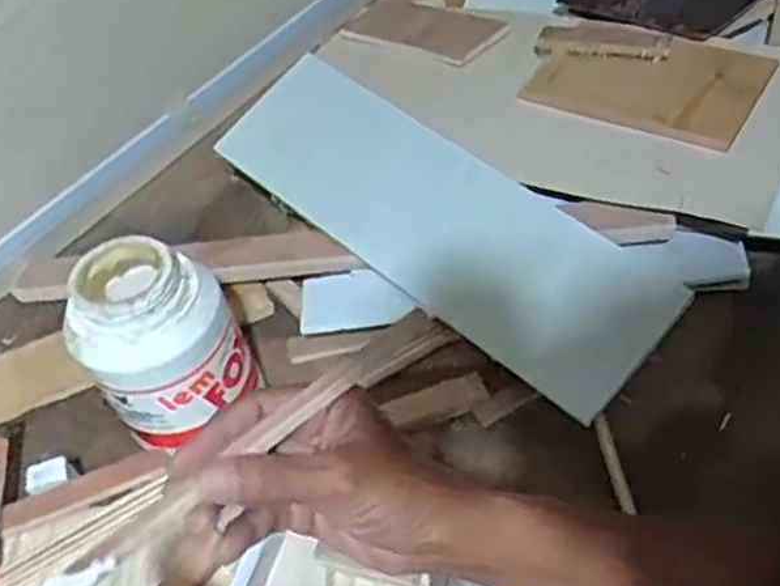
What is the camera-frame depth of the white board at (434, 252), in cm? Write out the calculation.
Opposite edges: (273, 86), (648, 355)
Real span across the view ~ 35.1 cm
Span in pixels = sqrt((648 - 273)**2 + (355 - 86)**2) = 462 px
Focal length ~ 840 px
Distance from the camera = focal length * real span / span in pixels = 840 * 35.1 / 462 = 63.8 cm
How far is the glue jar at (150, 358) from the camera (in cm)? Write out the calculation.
Opposite edges: (89, 251), (213, 417)
Real span across the view ~ 13.9 cm
Span in pixels = sqrt((213 - 89)**2 + (417 - 251)**2) = 207 px
Distance from the camera = focal length * real span / span in pixels = 840 * 13.9 / 207 = 56.4 cm
